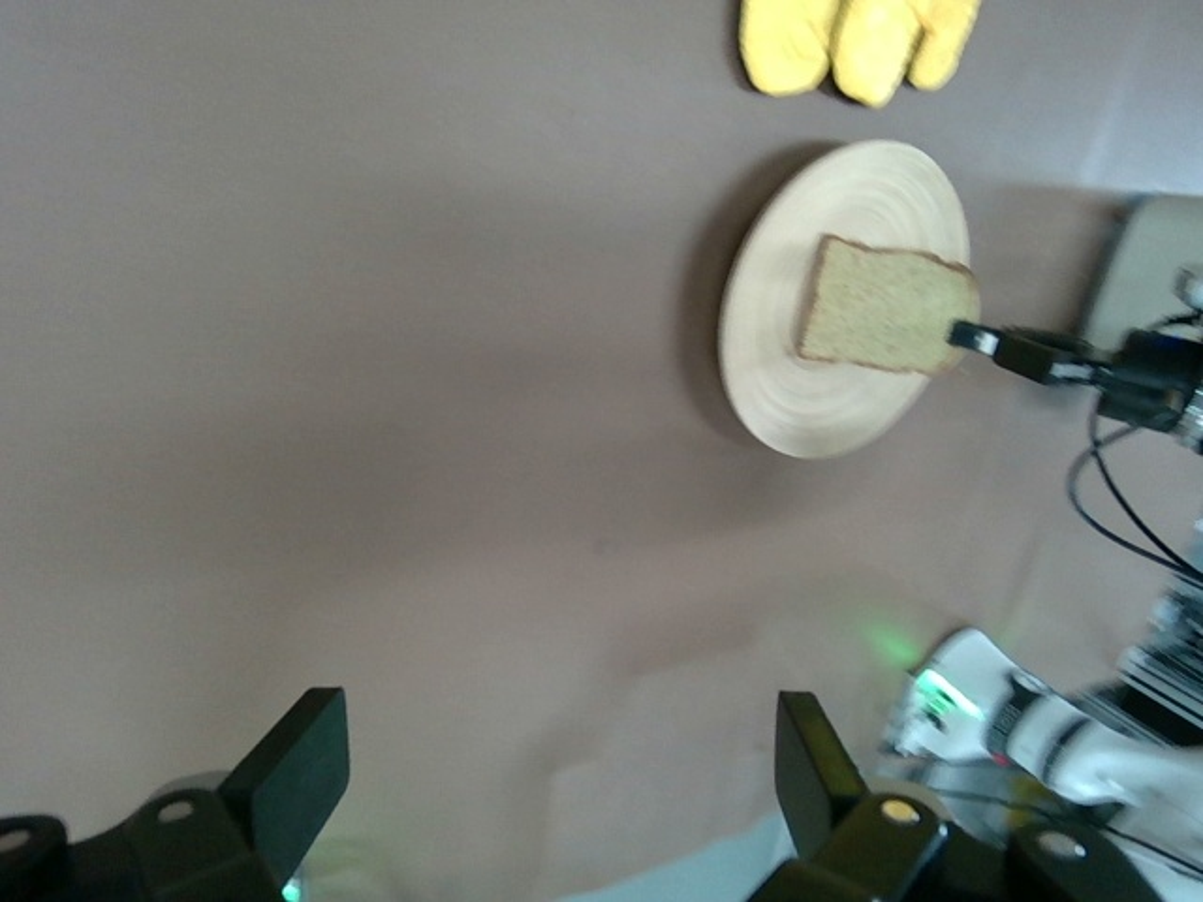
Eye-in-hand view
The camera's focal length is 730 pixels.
Q: Does the toast near (886, 309) measure less than 20 centimeters from side to side? Answer yes or no.
A: yes
Q: Give an estimate of the distance between the toast near (886, 309) and the plate near (797, 384). Give it in cm. Answer in a sentence.
A: The distance is about 11.2 centimeters.
Q: Let me know the depth of the plate near (797, 384). Give it in cm. Tell me briefly.
A: 72.2 centimeters, roughly.
